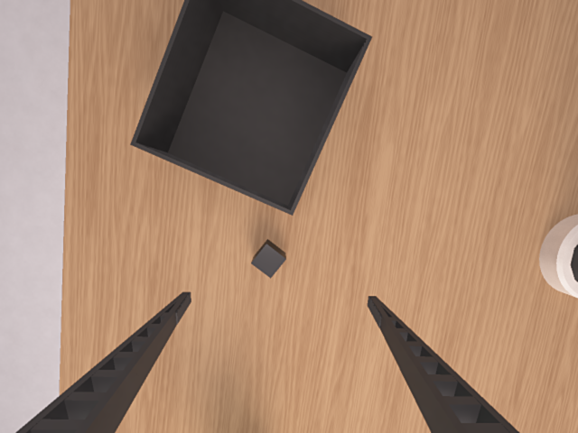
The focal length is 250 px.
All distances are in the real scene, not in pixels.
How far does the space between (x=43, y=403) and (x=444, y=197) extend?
185.8cm

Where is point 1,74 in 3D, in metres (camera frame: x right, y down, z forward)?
(-1.175, -0.581, 1.027)

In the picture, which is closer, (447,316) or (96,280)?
(96,280)

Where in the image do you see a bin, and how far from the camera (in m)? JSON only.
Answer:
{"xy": [250, 94], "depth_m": 0.239}

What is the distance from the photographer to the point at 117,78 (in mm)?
235

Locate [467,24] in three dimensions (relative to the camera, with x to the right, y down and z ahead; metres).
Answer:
(0.172, -0.185, 0.243)

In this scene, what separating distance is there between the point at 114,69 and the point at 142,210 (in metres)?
0.133

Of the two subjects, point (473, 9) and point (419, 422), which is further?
point (419, 422)

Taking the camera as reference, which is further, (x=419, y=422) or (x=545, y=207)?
(x=419, y=422)

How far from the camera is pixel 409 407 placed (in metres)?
0.287

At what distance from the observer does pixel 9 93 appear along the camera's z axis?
3.399 feet

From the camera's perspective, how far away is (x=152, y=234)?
25.3 cm

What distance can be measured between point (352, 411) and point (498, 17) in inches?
17.18

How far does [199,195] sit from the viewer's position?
25.0 centimetres

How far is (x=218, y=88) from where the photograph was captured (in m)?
0.237

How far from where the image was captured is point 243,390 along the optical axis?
0.905 feet

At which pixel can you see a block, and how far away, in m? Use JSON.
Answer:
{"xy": [268, 258], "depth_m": 0.236}

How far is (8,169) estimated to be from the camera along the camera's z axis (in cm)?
106.9

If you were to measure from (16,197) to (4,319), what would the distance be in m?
0.567
